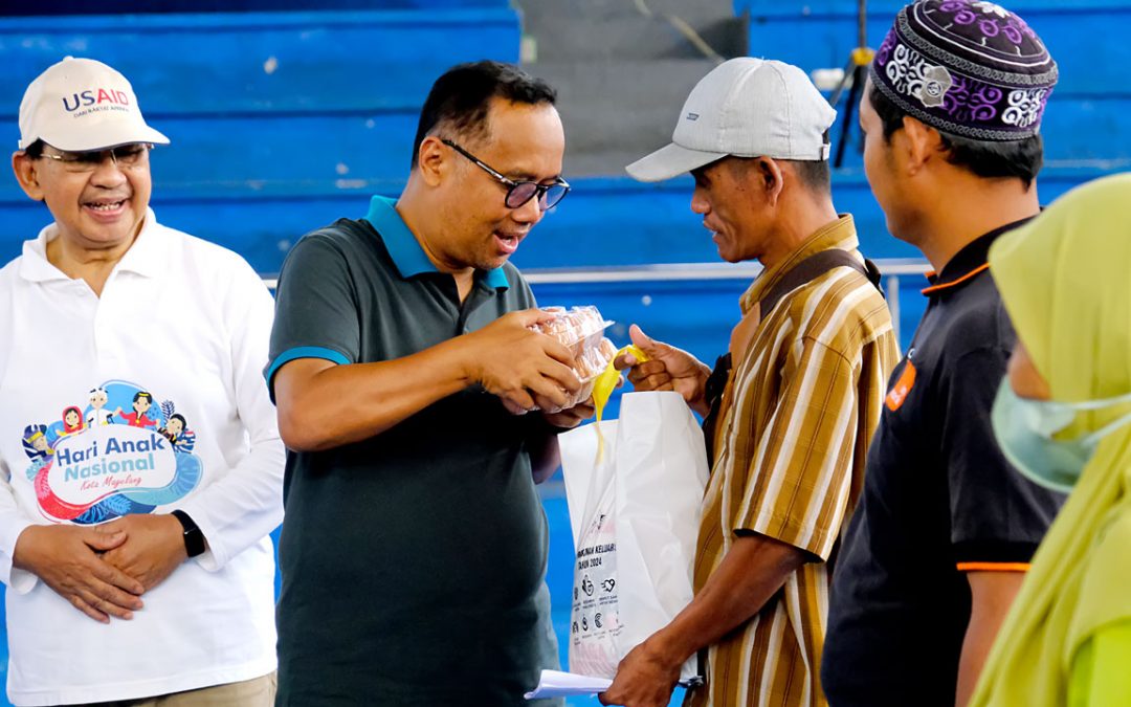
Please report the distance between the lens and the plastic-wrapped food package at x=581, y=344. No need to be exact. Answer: 8 ft.
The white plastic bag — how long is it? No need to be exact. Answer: 1 ft.
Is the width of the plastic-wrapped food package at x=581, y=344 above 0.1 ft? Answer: Yes.
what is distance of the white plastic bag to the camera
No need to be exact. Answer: 8 ft.
